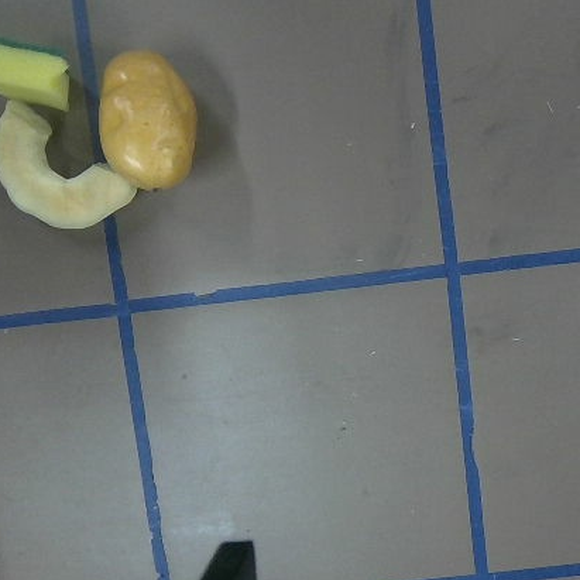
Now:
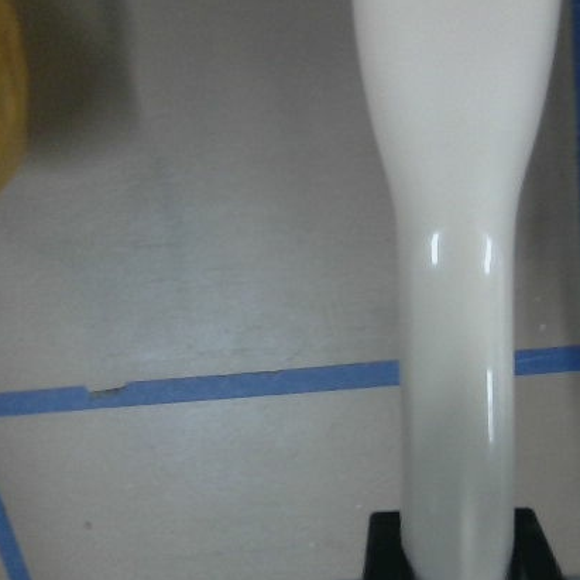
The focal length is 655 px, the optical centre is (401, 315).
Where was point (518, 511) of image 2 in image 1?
on the gripper
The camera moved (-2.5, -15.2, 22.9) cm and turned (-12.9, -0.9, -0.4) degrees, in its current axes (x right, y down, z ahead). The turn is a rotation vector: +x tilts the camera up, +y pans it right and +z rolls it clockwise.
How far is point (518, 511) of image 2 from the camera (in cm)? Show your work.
Match in image 1: it moves with the camera, so can't triangulate
Depth: about 15.6 cm
